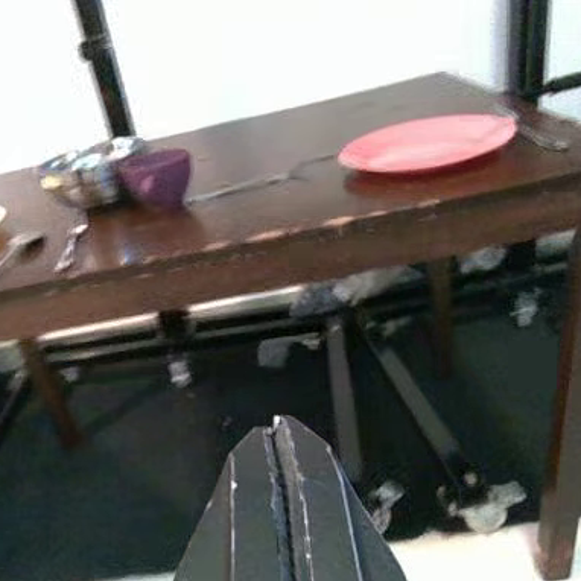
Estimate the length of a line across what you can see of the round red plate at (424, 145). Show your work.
Physical size ≈ 20.5 cm
Opposite edges: (337, 158), (517, 133)
Size in the image = sqrt((517 - 337)^2 + (158 - 133)^2) = 182 px
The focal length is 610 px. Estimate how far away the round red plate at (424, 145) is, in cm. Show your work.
Depth = focal length * physical size / size in the image = 610 * 20.5 / 182 = 68.7 cm
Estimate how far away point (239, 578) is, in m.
0.07
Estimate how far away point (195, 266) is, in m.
0.64
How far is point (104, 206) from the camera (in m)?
0.83
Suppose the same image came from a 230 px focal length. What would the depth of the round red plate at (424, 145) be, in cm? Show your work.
Depth = focal length * physical size / size in the image = 230 * 20.5 / 182 = 25.9 cm
